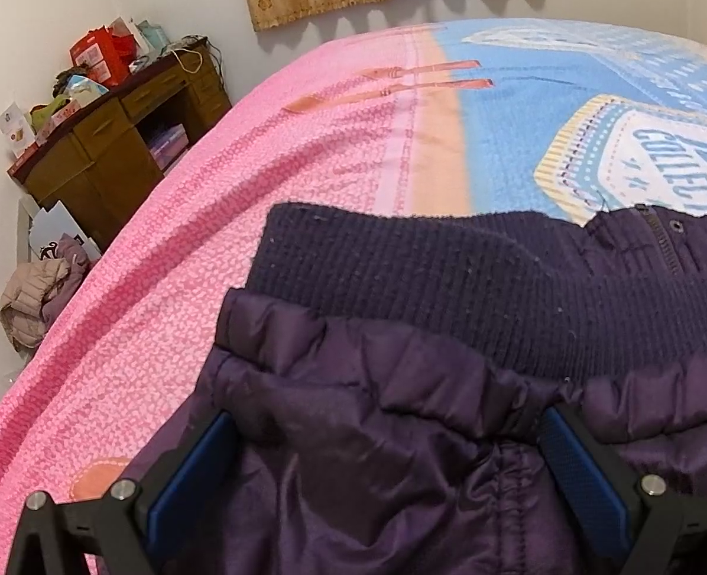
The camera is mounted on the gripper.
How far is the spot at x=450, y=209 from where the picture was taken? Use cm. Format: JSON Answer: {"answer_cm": 21.9}
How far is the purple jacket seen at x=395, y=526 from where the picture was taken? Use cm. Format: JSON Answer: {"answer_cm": 8.6}
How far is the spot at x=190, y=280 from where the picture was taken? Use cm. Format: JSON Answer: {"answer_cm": 23.0}
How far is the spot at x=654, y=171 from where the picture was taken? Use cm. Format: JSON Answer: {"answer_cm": 20.3}
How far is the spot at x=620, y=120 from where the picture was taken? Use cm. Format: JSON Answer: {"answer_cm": 26.4}
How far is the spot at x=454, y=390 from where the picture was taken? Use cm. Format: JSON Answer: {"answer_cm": 10.4}
